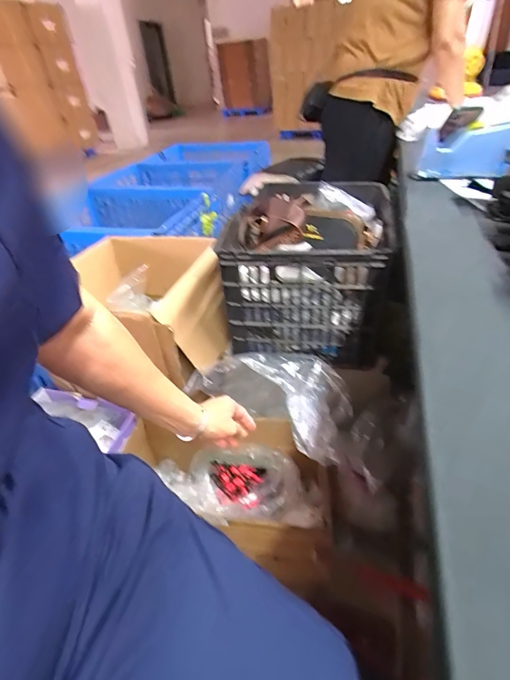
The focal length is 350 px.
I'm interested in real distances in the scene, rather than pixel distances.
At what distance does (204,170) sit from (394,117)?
1.394 meters

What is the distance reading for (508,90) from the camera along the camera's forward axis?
1386mm

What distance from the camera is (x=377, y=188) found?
36.69 inches

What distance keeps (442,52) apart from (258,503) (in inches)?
53.99

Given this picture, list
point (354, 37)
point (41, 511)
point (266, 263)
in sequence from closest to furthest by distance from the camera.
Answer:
point (41, 511) < point (266, 263) < point (354, 37)

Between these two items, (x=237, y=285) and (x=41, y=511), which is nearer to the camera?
(x=41, y=511)

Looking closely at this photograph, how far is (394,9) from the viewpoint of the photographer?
3.176ft

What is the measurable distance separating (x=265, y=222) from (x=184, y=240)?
32.0 cm

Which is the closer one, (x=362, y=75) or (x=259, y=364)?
(x=259, y=364)

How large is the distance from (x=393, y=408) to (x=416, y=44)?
3.634 feet

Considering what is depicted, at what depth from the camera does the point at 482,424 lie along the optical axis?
0.488 m

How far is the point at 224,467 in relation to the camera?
909 millimetres

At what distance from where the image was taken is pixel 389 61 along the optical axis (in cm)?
110.9

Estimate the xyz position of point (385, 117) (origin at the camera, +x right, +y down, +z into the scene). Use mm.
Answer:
(425, -726, 1147)

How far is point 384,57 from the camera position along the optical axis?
43.92 inches

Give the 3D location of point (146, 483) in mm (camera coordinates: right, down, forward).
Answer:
(-102, 136, 333)

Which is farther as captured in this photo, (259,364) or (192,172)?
(192,172)

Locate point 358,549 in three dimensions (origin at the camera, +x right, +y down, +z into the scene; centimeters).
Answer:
(24.6, 49.9, 83.4)

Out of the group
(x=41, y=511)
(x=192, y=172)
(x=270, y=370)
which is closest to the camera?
(x=41, y=511)

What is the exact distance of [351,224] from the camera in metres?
0.723

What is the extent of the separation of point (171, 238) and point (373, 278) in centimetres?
65.4

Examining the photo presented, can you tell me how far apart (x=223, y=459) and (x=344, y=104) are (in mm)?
1140

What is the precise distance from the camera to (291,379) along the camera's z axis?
727 mm
